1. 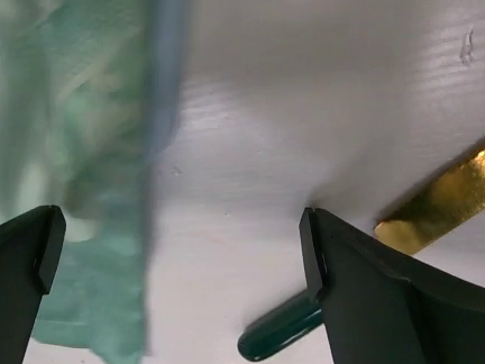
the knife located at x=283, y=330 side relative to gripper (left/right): right
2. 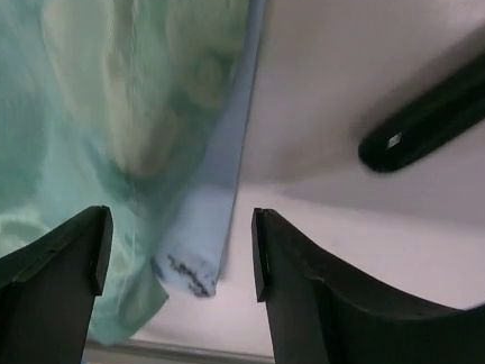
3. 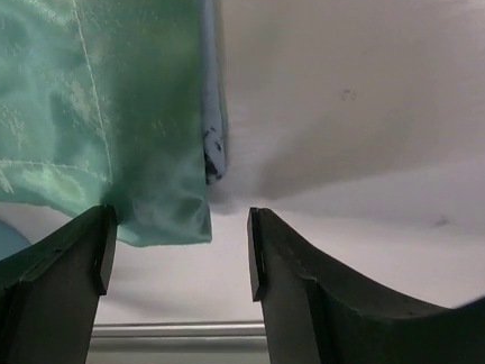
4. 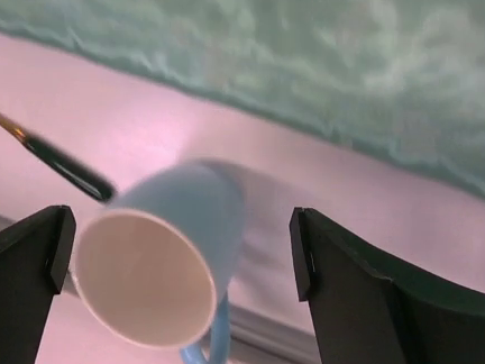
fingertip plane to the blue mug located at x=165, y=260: 5 cm
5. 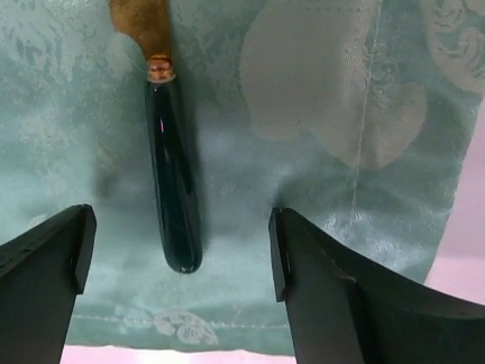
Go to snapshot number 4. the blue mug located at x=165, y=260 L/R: left
